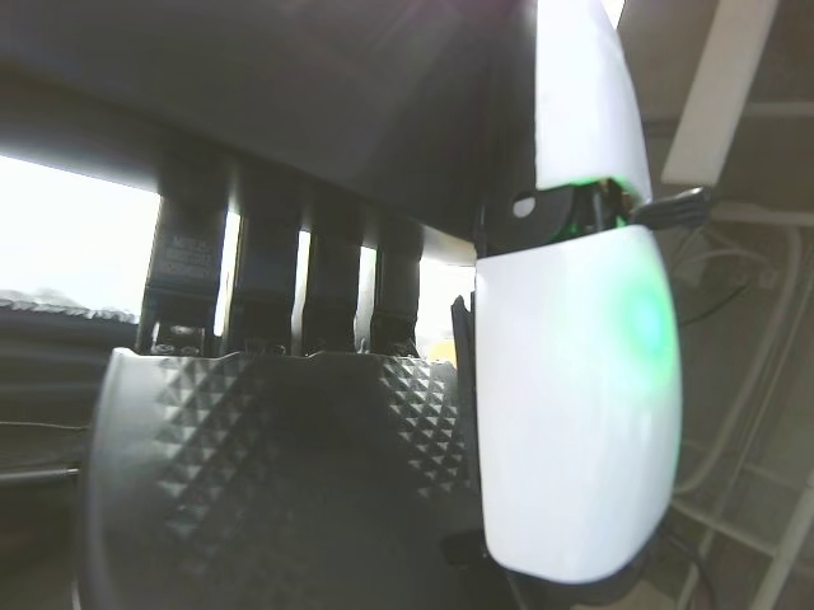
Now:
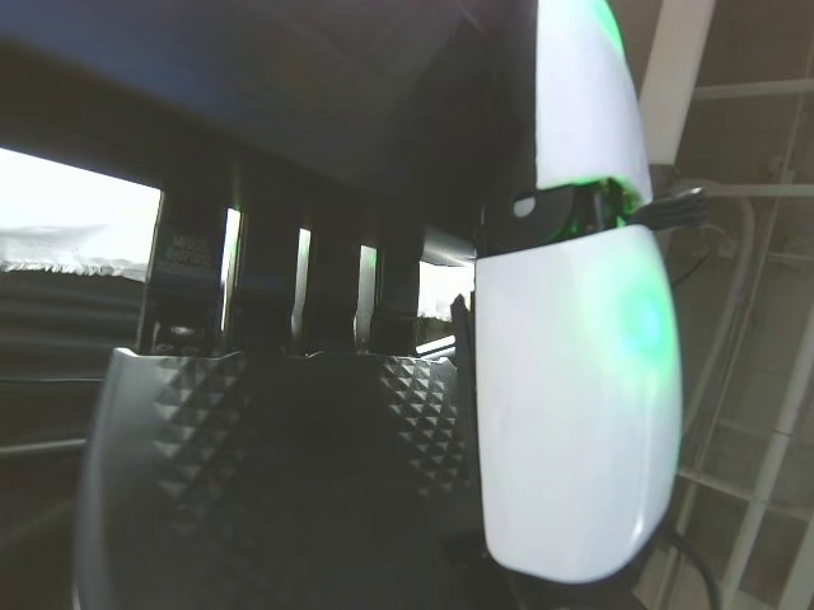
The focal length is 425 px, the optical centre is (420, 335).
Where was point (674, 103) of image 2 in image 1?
[722, 119]
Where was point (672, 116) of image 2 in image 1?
[718, 132]
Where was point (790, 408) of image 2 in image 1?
out of view
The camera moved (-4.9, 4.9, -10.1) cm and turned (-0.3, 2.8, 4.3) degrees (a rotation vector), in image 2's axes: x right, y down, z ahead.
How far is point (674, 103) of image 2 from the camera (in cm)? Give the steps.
Same point in image 1: (722, 119)
Lens distortion: too large to triangulate
Depth by eye ≈ 153.9 cm
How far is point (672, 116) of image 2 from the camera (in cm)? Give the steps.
Same point in image 1: (718, 132)
Lens distortion: too large to triangulate
Depth by eye ≈ 154.2 cm
